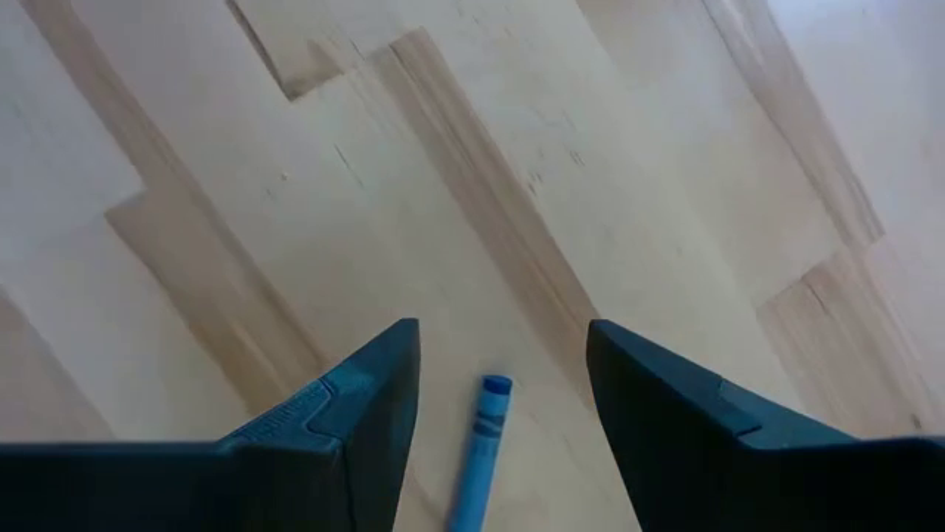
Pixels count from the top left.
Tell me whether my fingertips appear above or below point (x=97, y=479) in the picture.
above
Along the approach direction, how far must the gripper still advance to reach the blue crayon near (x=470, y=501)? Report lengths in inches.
0.4 inches
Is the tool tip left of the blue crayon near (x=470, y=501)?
no
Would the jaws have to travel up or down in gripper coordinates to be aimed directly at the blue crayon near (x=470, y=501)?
down
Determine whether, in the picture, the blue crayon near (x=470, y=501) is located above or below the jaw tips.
below
